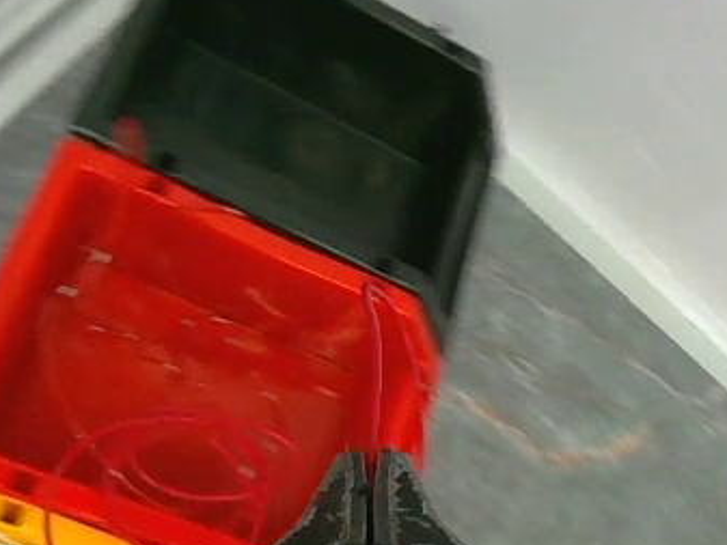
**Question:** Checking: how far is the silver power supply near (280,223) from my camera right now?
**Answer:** I'd need a view that shows the silver power supply, and this one doesn't.

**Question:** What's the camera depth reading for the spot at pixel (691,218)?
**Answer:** 45.8 cm

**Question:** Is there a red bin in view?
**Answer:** yes

